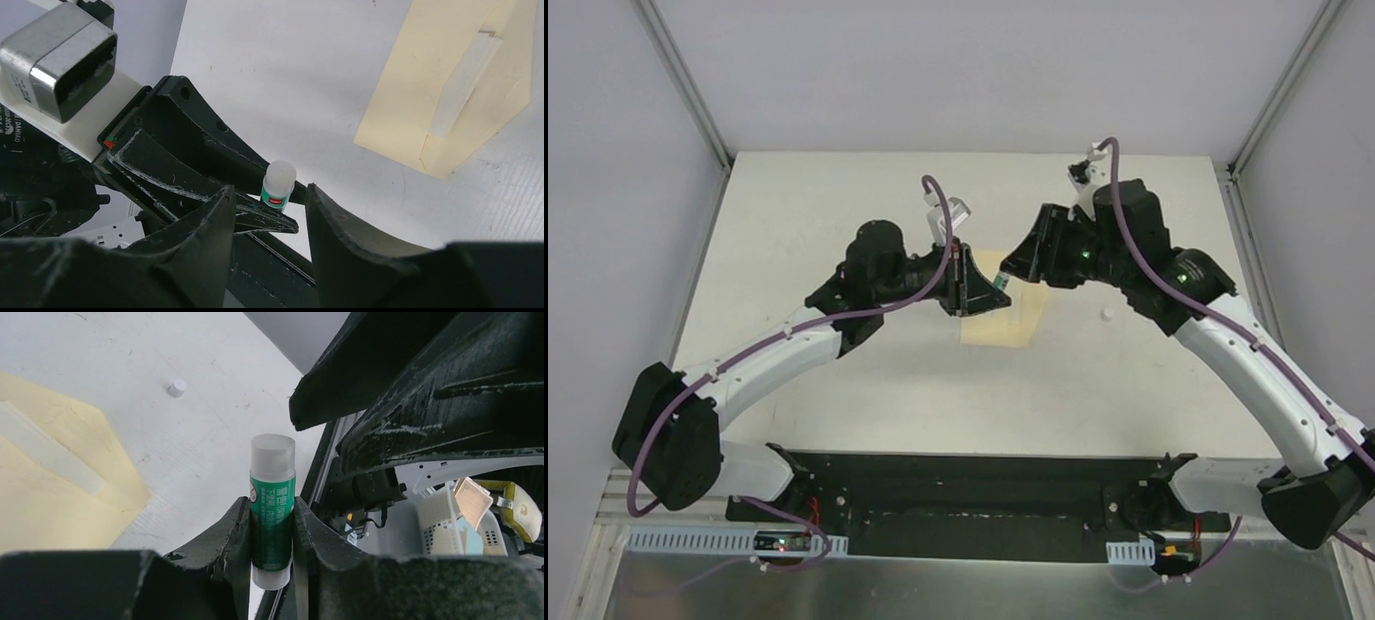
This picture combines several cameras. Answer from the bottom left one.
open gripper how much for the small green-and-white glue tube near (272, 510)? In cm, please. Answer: A gripper closing on the small green-and-white glue tube near (272, 510) needs an opening of about 1.7 centimeters.
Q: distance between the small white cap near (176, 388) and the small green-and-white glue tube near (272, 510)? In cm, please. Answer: Measured in 3D, the distance from the small white cap near (176, 388) to the small green-and-white glue tube near (272, 510) is 34.1 centimeters.
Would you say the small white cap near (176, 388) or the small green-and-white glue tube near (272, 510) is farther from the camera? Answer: Of the small white cap near (176, 388) and the small green-and-white glue tube near (272, 510), the more distant from the viewpoint is the small white cap.
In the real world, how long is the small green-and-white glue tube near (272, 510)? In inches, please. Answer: End to end, the small green-and-white glue tube near (272, 510) spans about 2.9 inches.
